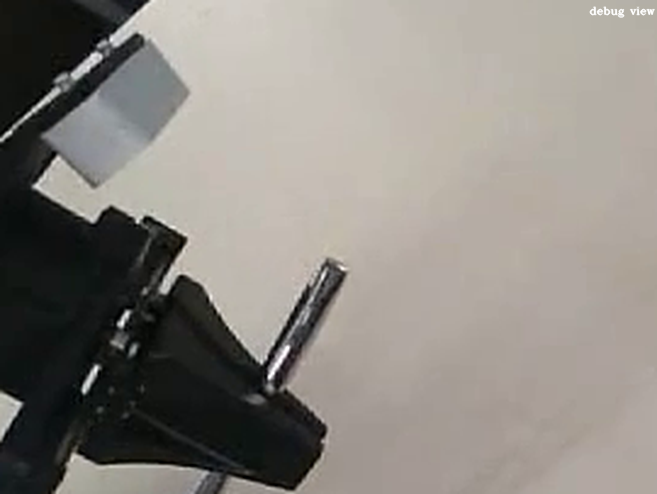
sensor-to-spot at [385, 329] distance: 21.6 inches
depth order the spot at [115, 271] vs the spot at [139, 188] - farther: The spot at [139, 188]
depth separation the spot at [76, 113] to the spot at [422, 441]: 4.6 inches
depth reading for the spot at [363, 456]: 20.3 inches
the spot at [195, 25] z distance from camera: 31.4 inches
